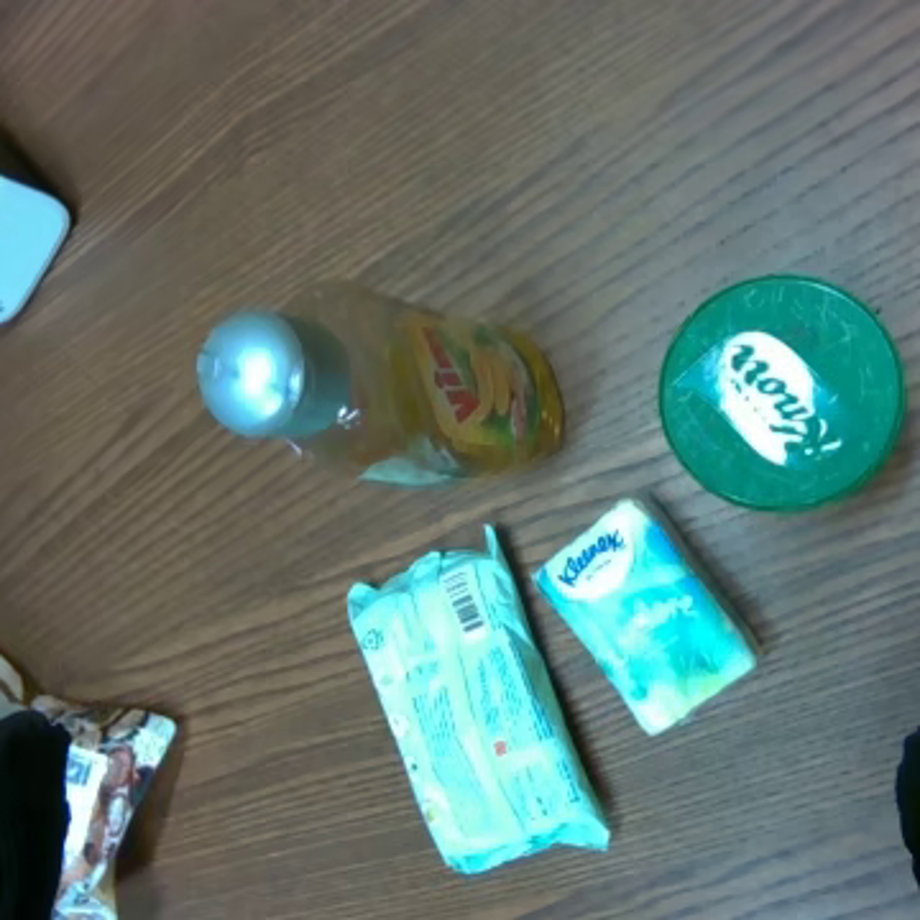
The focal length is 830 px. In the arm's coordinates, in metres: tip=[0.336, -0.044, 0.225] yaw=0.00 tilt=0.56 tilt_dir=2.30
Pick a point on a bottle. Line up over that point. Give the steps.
Bottle: at (412, 397)
Where the gripper would land: (746, 543)
Offset right in the picture ≈ -0.078 m
Offset up in the picture ≈ 0.048 m
Picture right, in the arm's axes = (cos(yaw), sin(yaw)) = (cos(0.00), sin(0.00)) = (1.000, 0.000)
Picture up, in the arm's axes = (-sin(yaw), cos(yaw)) = (0.000, 1.000)
Move = offset right × picture right + offset up × picture up = -0.078 × (1.000, 0.000) + 0.048 × (0.000, 1.000) = (-0.078, 0.048) m
Target = tip + move = (0.336, -0.044) + (-0.078, 0.048) = (0.258, 0.004) m
Length of the move = √((-0.078)² + 0.048²) = 0.092 m
Lined up before the move (within 0.02 m)? 0.092 ≥ 0.02, so no
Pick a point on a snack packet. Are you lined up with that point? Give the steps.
Snack packet: at (440, 624)
Where the gripper would land: (746, 543)
Offset right in the picture ≈ -0.117 m
Offset up in the picture ≈ -0.038 m
Picture right, in the arm's axes = (cos(yaw), sin(yaw)) = (cos(0.00), sin(0.00)) = (1.000, 0.000)
Picture up, in the arm's axes = (-sin(yaw), cos(yaw)) = (0.000, 1.000)
Move = offset right × picture right + offset up × picture up = -0.117 × (1.000, 0.000) + (-0.038) × (0.000, 1.000) = (-0.117, -0.038) m
Target = tip + move = (0.336, -0.044) + (-0.117, -0.038) = (0.219, -0.082) m
Length of the move = √((-0.117)² + (-0.038)²) = 0.123 m
Lined up (within 0.02 m)? 0.123 ≥ 0.02, so no
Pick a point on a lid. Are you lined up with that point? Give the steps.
Lid: at (780, 379)
Where the gripper would land: (746, 543)
Offset right in the picture ≈ 0.018 m
Offset up in the picture ≈ 0.054 m
Picture right, in the arm's axes = (cos(yaw), sin(yaw)) = (cos(0.00), sin(0.00)) = (1.000, 0.000)
Picture up, in the arm's axes = (-sin(yaw), cos(yaw)) = (0.000, 1.000)
Move = offset right × picture right + offset up × picture up = 0.018 × (1.000, 0.000) + 0.054 × (0.000, 1.000) = (0.018, 0.054) m
Target = tip + move = (0.336, -0.044) + (0.018, 0.054) = (0.354, 0.010) m
Length of the move = √(0.018² + 0.054²) = 0.057 m
Lined up (within 0.02 m)? 0.057 ≥ 0.02, so no
